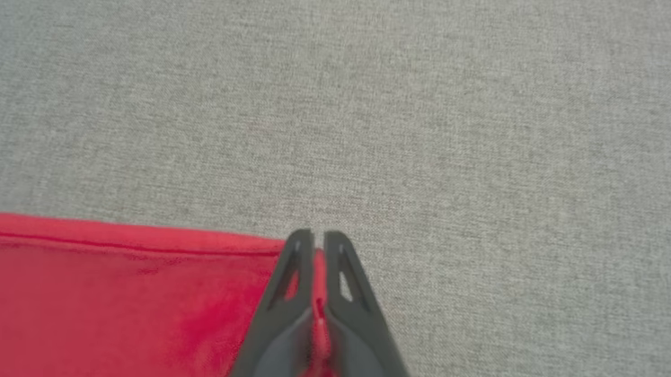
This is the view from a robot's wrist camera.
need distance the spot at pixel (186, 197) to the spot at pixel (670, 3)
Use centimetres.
Estimated: 25 centimetres.
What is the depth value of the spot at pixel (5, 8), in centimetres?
That's 20 centimetres.
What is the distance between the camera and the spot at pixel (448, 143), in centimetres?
The camera is 19 centimetres from the spot at pixel (448, 143).
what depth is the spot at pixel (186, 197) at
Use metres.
Depth: 0.17 metres.
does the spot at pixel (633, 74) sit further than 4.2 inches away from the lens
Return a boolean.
true
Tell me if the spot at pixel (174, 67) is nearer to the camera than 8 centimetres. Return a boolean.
false
